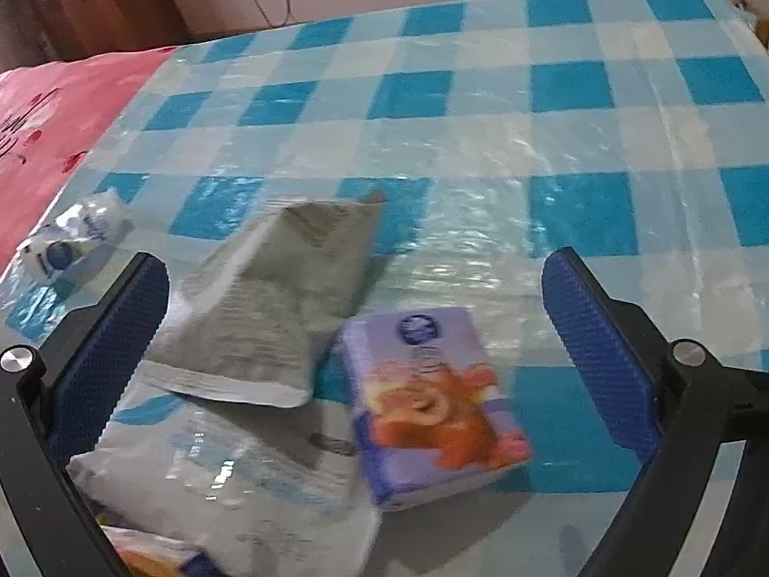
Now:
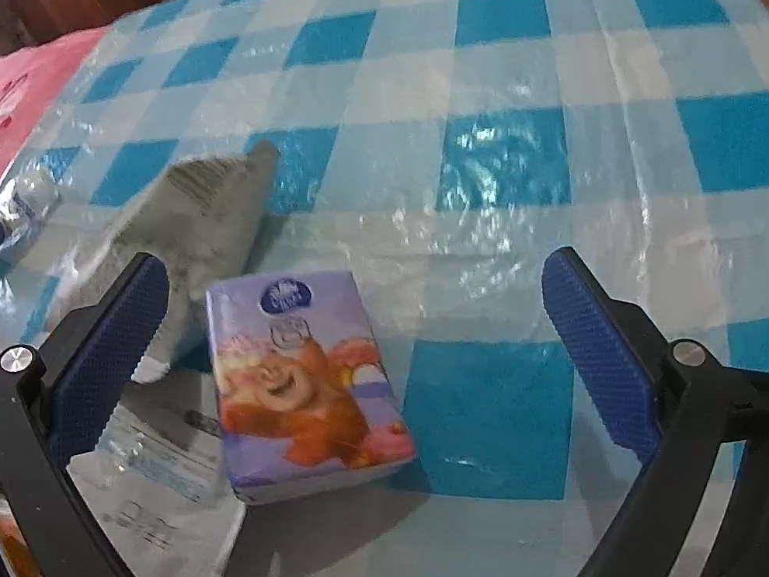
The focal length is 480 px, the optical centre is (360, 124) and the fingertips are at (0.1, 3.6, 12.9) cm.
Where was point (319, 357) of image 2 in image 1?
[453, 380]
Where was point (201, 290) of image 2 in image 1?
[317, 323]
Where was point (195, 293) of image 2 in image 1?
[311, 325]
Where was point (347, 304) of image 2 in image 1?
[467, 335]
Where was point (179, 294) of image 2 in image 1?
[297, 326]
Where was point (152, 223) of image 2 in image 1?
[272, 261]
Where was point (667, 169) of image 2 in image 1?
[713, 227]
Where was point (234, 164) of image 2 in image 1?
[352, 210]
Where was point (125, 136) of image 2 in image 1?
[201, 168]
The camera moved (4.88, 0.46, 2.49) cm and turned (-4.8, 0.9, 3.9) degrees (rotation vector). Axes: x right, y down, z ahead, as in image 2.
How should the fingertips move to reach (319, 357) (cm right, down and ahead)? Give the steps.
Match in image 1: (453, 380)
Lens distortion: too large to triangulate
Estimated depth ≈ 13.3 cm
Right of the camera ≈ -1.3 cm
Down from the camera ≈ 7.1 cm
From the fingertips = (right, down, depth) - fingertips = (-1.3, 7.1, 13.3) - (0.1, 3.6, 12.9) = (-1.4, 3.5, 0.4) cm
Between the fingers? no
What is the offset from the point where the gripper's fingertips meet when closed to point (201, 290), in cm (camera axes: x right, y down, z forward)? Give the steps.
Match in image 1: (317, 323)
Lens distortion: too large to triangulate
Estimated depth ≈ 18.3 cm
Right of the camera ≈ -6.6 cm
Down from the camera ≈ 6.9 cm
From the fingertips = (right, down, depth) - fingertips = (-6.6, 6.9, 18.3) - (0.1, 3.6, 12.9) = (-6.7, 3.3, 5.4) cm
Between the fingers? no
